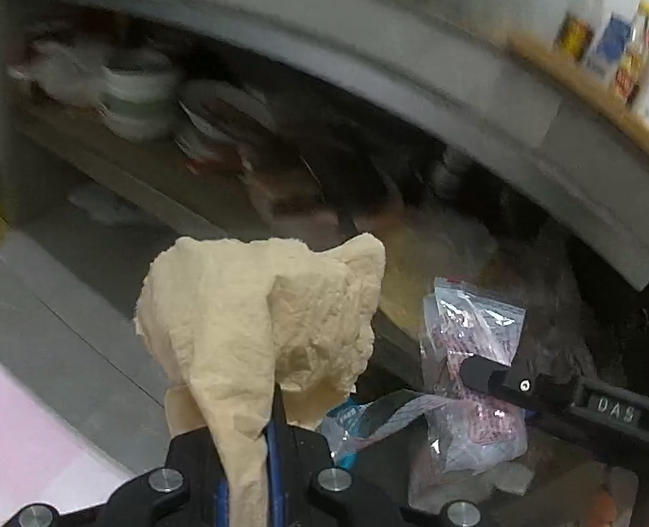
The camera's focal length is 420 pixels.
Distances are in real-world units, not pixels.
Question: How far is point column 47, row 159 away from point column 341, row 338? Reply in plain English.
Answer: Approximately 104.1 cm.

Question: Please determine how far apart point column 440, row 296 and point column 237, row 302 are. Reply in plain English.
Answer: I get 13.5 cm.

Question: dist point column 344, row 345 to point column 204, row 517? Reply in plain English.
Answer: 6.6 cm

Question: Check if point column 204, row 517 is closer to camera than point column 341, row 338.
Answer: yes

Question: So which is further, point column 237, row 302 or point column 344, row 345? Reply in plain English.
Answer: Point column 344, row 345.

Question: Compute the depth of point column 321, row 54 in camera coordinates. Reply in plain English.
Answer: Roughly 34.9 cm.

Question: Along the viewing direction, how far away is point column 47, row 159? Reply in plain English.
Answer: Approximately 84.8 cm.

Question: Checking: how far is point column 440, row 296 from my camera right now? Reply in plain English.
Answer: It's roughly 20.6 cm from the lens.

